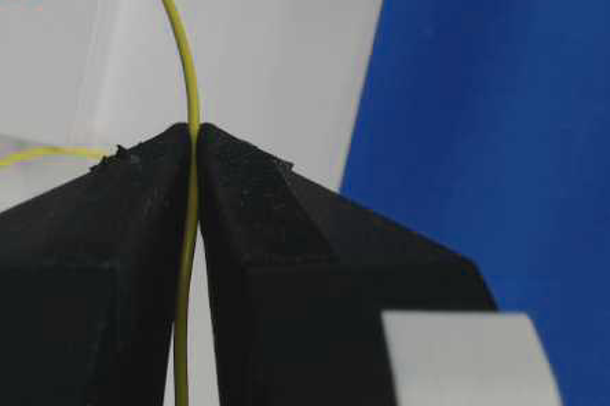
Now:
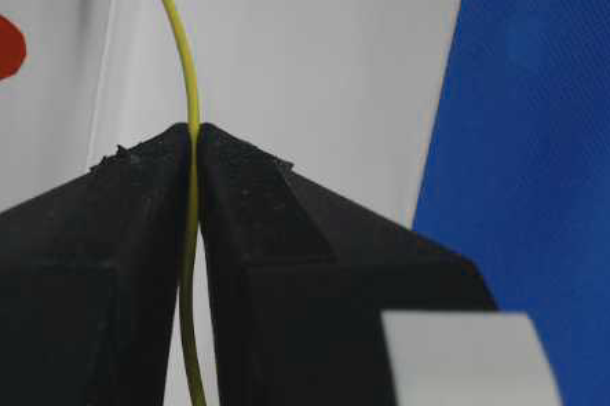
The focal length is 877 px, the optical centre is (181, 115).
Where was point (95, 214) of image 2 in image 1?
on the gripper
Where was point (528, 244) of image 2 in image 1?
out of view
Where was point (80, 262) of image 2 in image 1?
on the gripper
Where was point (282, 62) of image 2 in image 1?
out of view
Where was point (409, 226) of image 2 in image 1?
out of view
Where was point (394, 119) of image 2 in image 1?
out of view
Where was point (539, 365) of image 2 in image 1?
on the gripper
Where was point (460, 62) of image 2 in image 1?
out of view
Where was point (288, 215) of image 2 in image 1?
on the gripper
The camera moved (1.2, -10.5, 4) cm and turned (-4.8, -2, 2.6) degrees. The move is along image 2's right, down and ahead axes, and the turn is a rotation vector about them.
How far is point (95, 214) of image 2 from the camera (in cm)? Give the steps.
Same point in image 1: it moves with the camera, so can't triangulate
Depth ≈ 9.6 cm
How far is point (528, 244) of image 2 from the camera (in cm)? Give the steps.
Same point in image 1: out of view, so can't triangulate
Depth ≈ 24.0 cm
